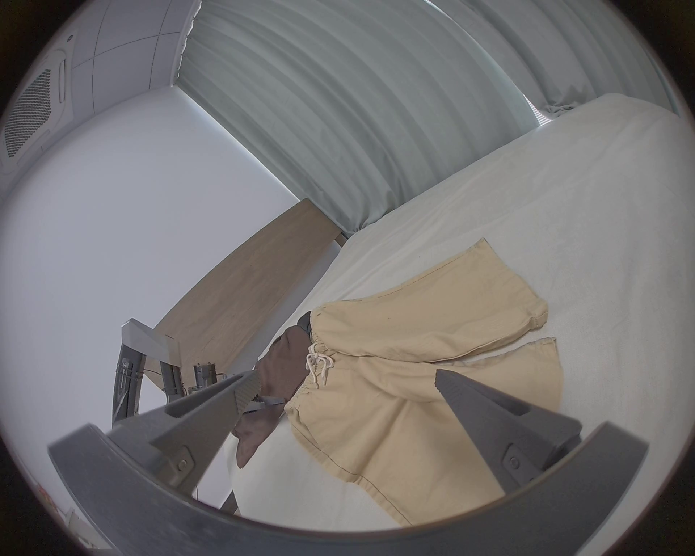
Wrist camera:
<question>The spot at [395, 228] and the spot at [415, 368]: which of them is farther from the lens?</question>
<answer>Looks like the spot at [395, 228].</answer>
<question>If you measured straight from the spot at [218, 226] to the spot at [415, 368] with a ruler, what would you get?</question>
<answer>About 49.5 inches, straight-line.</answer>
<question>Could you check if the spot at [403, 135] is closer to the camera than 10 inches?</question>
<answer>no</answer>
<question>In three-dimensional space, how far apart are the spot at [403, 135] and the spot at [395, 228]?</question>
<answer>They're about 21.9 inches apart.</answer>
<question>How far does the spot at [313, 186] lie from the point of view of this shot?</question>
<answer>52.2 inches from the camera.</answer>
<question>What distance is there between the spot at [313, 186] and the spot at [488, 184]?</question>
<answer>Close to 46.1 inches.</answer>
